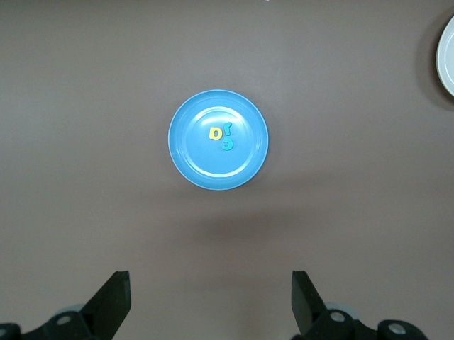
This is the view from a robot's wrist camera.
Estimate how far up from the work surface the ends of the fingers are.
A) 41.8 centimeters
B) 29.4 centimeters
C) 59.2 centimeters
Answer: A
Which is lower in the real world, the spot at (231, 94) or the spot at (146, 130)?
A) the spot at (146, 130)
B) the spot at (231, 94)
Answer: A
